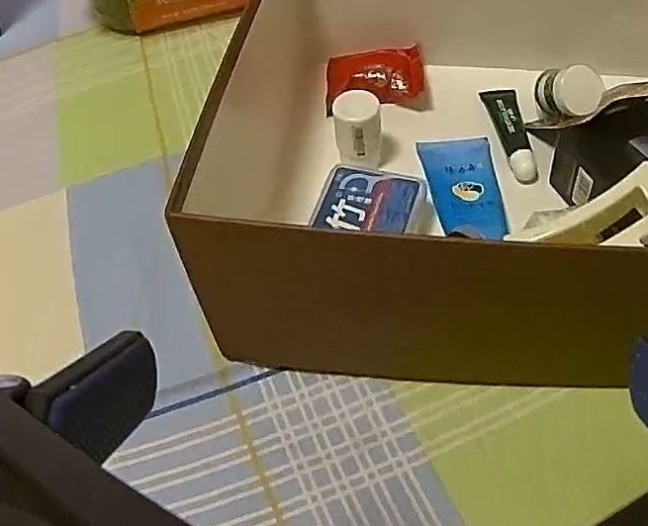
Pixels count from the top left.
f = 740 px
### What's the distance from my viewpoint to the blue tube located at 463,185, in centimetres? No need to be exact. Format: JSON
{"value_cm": 42}

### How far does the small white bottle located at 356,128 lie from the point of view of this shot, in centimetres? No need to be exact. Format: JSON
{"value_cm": 41}

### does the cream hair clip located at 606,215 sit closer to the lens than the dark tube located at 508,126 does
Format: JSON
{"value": true}

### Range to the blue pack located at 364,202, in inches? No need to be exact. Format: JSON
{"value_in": 16}

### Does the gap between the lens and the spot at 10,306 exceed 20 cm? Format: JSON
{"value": true}

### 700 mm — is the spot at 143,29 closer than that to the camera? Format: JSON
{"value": true}

